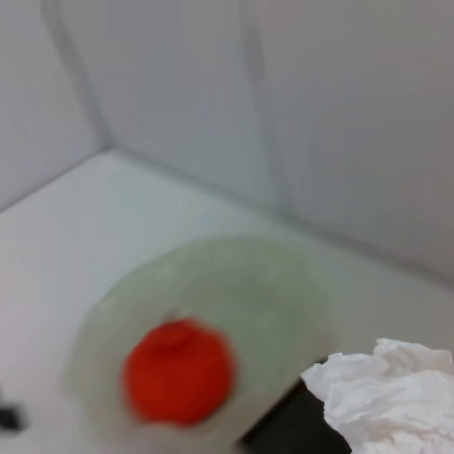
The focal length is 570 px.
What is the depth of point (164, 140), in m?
0.774
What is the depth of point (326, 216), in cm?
61.0
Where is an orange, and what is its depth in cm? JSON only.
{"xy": [177, 371], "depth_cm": 44.0}
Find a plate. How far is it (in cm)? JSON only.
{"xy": [263, 284], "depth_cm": 54.6}
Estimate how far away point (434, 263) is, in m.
0.535
